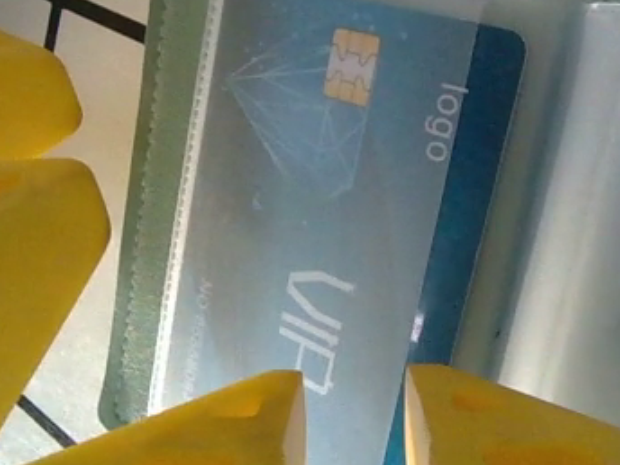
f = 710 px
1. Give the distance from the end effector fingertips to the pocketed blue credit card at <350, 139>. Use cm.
4.0 centimetres
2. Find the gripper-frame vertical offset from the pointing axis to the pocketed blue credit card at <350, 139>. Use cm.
up: 2.2 centimetres
